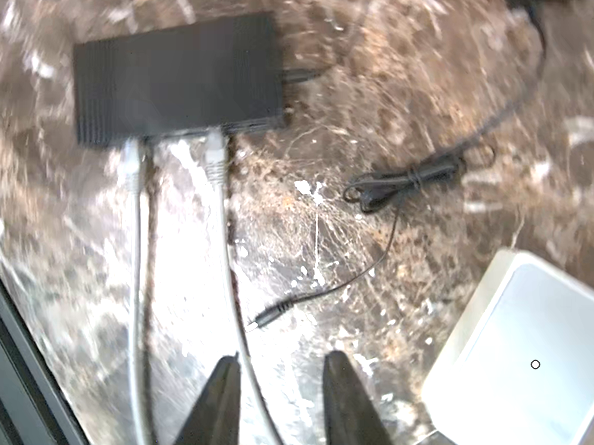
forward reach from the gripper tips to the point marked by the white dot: 6 cm
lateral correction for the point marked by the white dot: Right by 14 cm
